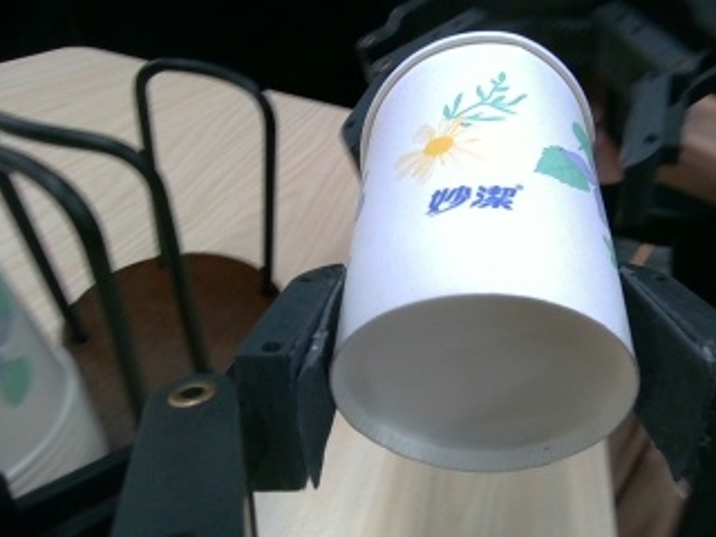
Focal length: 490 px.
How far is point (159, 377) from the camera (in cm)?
22.2
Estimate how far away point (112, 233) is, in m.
0.31
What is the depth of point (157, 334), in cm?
24.1
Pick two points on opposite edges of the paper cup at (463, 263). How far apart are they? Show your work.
Actual size ≈ 9.0 cm
Opposite edges: (425, 48), (500, 469)
Size in the image = √((500 - 425)² + (469 - 48)²) = 428 px
